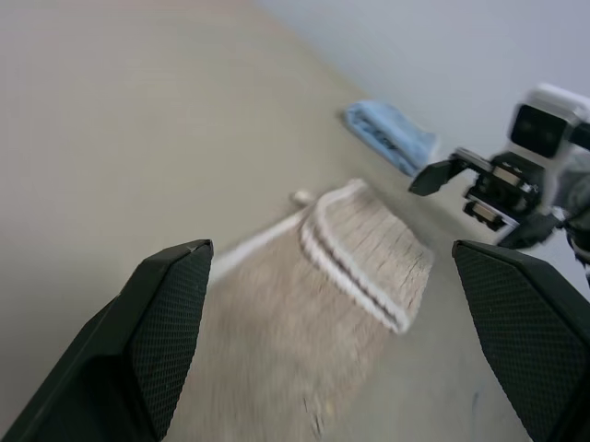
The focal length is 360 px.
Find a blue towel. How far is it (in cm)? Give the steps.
Pixel: (378, 123)
Edge pixels: (349, 106), (428, 159)
Size in pixels = sqrt((428 - 349)^2 + (159 - 106)^2) = 95 px
True size: about 14.7 cm
Depth = focal length * true size / size in pixels = 360 * 14.7 / 95 = 55.7 cm
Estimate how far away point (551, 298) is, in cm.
6.6
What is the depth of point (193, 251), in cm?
9.0
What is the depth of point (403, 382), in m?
0.245
